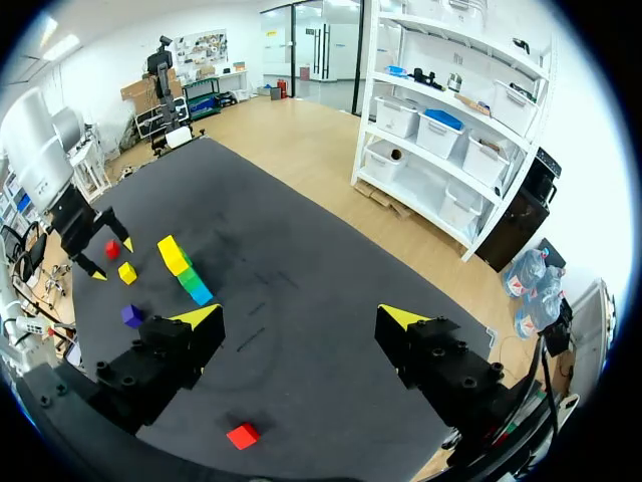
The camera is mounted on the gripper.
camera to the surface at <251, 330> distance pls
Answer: about 1.0 feet
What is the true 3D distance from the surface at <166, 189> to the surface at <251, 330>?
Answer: about 1.7 feet
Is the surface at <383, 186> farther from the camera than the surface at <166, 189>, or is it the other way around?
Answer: the surface at <383, 186>
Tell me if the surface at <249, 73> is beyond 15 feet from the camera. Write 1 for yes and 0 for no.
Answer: 0
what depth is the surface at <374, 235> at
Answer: about 4.5 feet
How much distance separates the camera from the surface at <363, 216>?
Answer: about 4.9 feet
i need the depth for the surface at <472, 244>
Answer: about 3.7 feet
